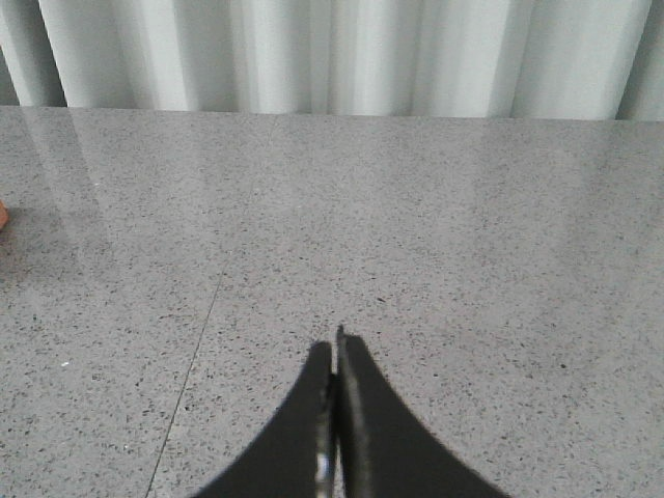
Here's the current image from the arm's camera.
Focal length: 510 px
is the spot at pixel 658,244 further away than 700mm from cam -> no
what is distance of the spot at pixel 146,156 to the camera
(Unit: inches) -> Maybe 22.2in.
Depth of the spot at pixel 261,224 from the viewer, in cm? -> Somewhere near 45.6cm.
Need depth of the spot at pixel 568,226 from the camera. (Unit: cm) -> Somewhere near 46.0cm.
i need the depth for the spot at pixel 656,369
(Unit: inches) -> Somewhere near 12.9in.
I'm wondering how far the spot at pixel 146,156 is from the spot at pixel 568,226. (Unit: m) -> Straight line: 0.434m.
